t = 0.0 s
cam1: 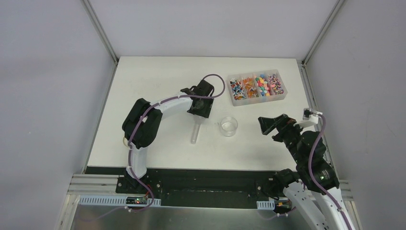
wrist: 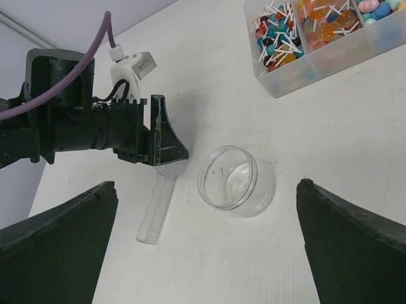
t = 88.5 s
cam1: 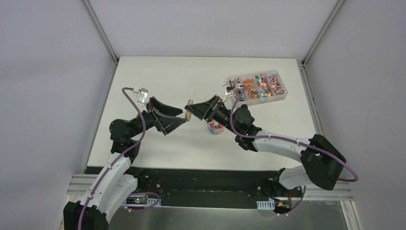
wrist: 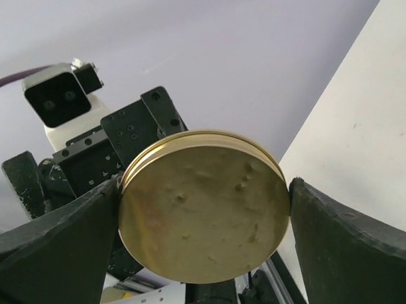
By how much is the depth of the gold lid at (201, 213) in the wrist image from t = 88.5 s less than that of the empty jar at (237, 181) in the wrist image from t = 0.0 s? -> 31 cm
